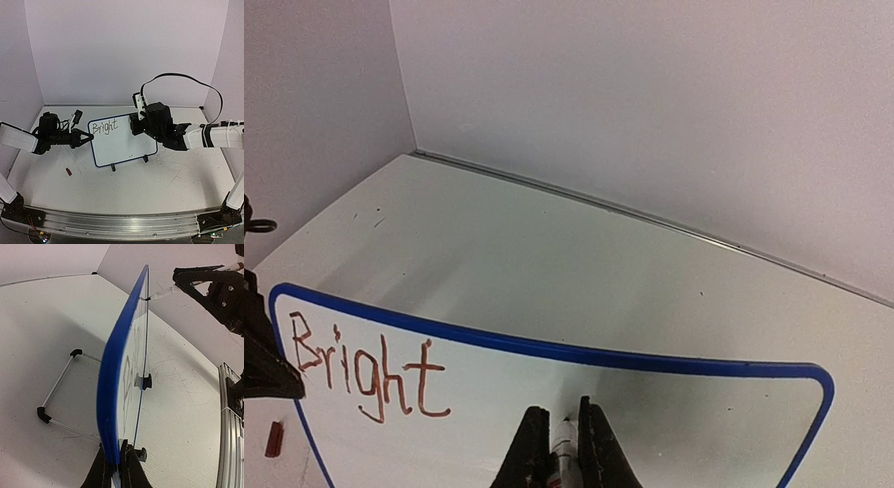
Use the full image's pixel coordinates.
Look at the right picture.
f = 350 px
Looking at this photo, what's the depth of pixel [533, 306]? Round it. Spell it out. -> forty centimetres
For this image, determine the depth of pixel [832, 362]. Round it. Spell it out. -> thirty-two centimetres
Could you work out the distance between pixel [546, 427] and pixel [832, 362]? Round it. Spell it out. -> forty-one centimetres
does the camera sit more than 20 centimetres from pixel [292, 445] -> yes
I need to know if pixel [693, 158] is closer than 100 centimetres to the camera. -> yes
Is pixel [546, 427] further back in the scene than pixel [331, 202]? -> no
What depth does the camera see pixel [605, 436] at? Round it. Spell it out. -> eight centimetres
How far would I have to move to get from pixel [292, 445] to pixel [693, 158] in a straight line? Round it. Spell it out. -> sixty centimetres
